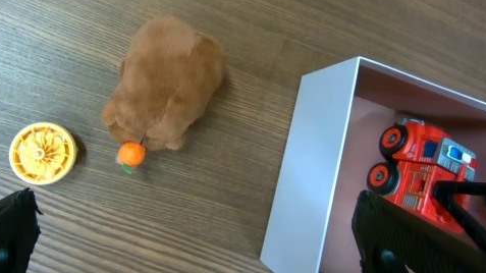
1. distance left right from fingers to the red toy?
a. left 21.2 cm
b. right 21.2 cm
b
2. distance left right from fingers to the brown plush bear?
left 1.7 cm
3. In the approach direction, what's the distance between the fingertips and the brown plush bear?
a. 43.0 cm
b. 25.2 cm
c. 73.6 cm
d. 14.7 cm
d
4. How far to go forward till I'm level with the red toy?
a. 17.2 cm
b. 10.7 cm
a
